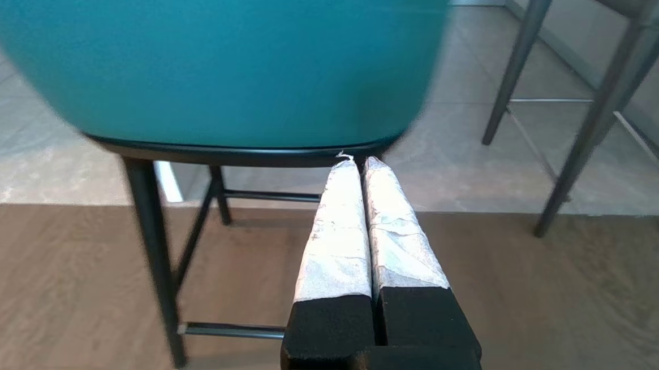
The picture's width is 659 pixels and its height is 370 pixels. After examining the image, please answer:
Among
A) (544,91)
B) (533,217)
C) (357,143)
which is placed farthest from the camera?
(544,91)

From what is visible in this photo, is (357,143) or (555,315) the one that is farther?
(555,315)

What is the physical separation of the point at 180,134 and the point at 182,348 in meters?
0.526

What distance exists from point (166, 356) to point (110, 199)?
0.533 metres

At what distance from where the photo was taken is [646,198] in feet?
3.504

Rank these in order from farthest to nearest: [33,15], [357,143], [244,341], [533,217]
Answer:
1. [533,217]
2. [244,341]
3. [357,143]
4. [33,15]

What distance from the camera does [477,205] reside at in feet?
3.422

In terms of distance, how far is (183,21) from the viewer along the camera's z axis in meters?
0.230

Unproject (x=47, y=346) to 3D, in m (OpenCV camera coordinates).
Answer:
(-0.580, 0.332, 0.737)

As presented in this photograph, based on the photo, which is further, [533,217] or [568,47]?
[568,47]

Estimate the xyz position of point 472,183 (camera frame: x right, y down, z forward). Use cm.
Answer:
(43.4, -0.3, 111.2)

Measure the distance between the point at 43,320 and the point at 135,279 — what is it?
192 millimetres

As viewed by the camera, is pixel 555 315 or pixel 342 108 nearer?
pixel 342 108

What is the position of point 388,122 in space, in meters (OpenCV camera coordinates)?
(0.051, -0.053, 0.315)

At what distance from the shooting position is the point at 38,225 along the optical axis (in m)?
0.970

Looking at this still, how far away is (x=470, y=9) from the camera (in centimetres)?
229.2

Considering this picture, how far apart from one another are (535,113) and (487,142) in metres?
0.331

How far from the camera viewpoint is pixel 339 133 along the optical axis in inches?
12.13

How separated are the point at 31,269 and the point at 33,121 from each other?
0.747 meters

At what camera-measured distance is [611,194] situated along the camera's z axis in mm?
1079

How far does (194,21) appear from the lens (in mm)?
230

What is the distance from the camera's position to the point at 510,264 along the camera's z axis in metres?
0.899

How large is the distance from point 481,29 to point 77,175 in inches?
80.92
